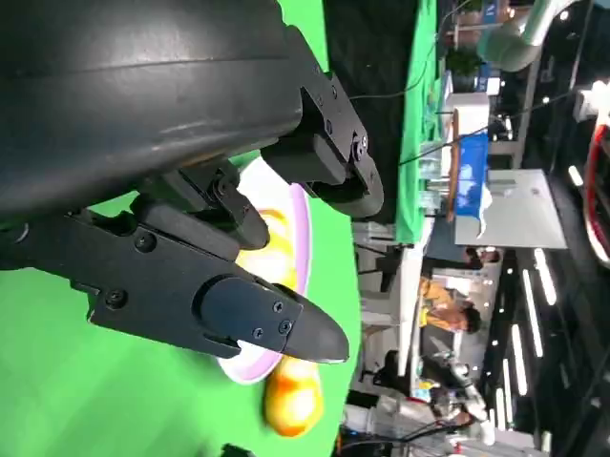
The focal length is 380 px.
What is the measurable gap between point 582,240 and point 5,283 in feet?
20.295

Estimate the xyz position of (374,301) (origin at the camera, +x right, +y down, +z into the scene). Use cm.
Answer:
(26.0, 27.1, 139.8)

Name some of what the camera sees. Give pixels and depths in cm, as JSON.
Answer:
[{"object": "plate", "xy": [303, 239], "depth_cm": 41.8}]

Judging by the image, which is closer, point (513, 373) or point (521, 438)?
point (521, 438)

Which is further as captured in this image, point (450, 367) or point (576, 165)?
point (576, 165)

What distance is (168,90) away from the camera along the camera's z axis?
6.4cm

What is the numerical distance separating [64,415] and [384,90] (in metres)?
0.865

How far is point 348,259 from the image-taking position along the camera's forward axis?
2.304ft

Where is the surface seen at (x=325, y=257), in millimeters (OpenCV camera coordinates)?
(30, 43, 564)

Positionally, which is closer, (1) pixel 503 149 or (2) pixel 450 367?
(2) pixel 450 367

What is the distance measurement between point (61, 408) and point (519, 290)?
582.5 centimetres

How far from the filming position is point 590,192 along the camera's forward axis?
5021 millimetres

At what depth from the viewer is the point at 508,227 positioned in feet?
4.502

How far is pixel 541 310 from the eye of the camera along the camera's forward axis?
493.0 cm

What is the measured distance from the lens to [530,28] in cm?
126.0

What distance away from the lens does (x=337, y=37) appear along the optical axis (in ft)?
2.782

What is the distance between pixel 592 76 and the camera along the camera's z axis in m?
4.882

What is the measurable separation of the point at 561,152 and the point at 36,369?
636.9cm
